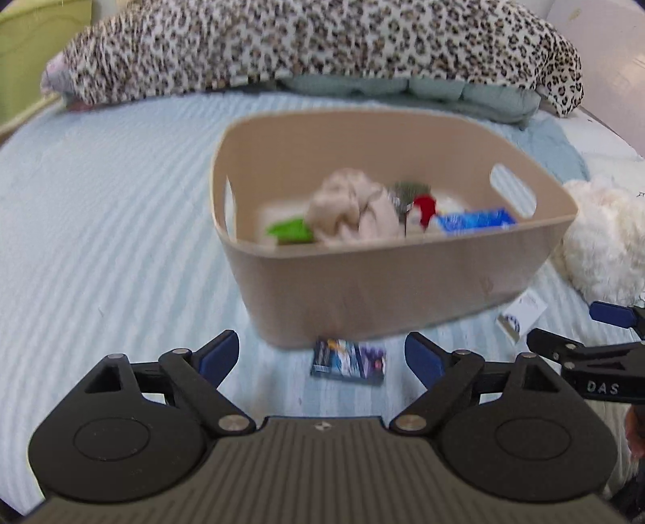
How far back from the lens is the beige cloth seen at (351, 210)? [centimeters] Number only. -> 24.7
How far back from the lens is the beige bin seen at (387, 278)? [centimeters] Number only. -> 16.1
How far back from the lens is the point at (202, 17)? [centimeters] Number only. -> 46.7
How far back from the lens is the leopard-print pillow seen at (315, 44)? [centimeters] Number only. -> 50.9
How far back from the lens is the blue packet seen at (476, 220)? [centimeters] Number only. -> 24.2
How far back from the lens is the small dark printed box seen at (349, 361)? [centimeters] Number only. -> 19.6
